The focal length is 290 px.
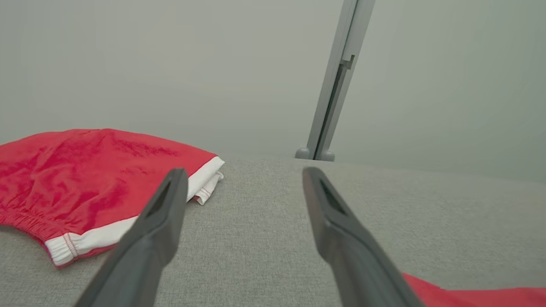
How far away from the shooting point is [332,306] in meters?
0.23

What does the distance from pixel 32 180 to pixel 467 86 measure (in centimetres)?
93.9

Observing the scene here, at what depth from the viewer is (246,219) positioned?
1.019ft

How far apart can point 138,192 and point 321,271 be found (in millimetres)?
204

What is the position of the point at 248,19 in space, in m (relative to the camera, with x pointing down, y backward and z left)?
(-0.306, -0.658, 0.057)

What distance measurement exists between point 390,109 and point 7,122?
3.356 ft

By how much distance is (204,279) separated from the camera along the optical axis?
23.5cm

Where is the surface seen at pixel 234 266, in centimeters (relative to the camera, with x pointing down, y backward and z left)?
(9.9, -25.2, 3.4)

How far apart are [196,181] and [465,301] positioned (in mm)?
276

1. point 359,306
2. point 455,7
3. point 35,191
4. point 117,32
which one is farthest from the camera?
point 455,7

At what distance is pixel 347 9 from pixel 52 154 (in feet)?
2.13

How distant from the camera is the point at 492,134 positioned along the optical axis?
0.87 meters

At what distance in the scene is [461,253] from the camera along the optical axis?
1.049 feet

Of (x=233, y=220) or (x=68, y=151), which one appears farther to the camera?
(x=68, y=151)

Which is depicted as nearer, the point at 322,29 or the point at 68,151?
the point at 68,151

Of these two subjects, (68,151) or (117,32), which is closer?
(68,151)

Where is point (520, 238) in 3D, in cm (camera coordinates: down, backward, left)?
(10.5, -36.6, -30.4)

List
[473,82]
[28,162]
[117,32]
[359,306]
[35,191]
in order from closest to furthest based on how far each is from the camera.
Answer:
[359,306]
[35,191]
[28,162]
[117,32]
[473,82]

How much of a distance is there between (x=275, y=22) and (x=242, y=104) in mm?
212

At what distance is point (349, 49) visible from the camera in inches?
28.32

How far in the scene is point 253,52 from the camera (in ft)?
2.27

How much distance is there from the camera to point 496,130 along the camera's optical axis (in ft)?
2.83

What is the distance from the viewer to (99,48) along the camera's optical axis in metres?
0.65
